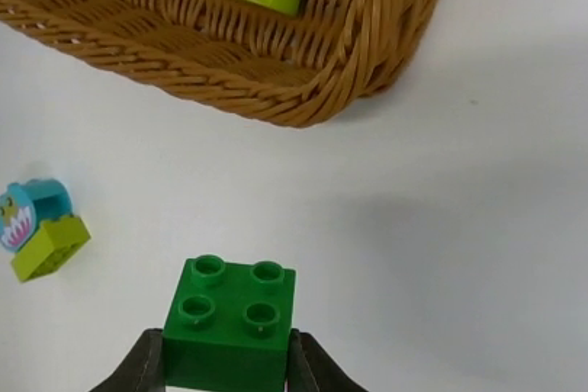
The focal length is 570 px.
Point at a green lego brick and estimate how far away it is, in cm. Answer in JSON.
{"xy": [227, 325], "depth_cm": 14.0}
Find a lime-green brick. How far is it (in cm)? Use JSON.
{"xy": [60, 238], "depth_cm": 40.0}
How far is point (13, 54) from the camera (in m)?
0.41
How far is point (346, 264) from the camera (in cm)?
29.2
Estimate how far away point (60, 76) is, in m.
0.39
